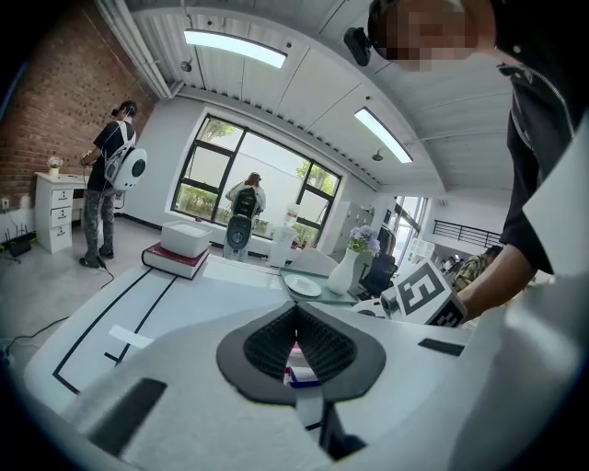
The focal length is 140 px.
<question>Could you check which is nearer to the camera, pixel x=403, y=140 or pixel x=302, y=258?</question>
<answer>pixel x=302, y=258</answer>
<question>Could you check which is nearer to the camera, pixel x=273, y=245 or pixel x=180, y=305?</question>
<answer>pixel x=180, y=305</answer>
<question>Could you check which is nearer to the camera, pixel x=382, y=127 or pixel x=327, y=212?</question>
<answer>pixel x=382, y=127</answer>
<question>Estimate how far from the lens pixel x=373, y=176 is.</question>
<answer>3.34 m</answer>
